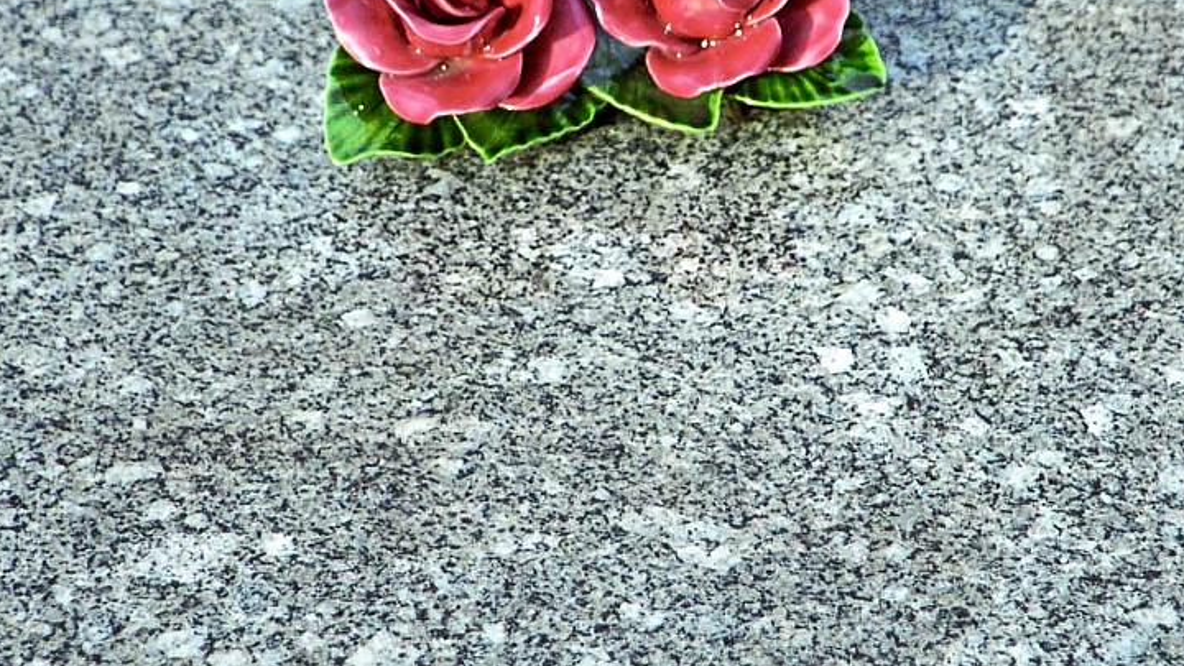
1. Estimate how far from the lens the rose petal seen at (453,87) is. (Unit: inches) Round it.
26
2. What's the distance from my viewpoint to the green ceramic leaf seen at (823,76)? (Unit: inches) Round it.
27
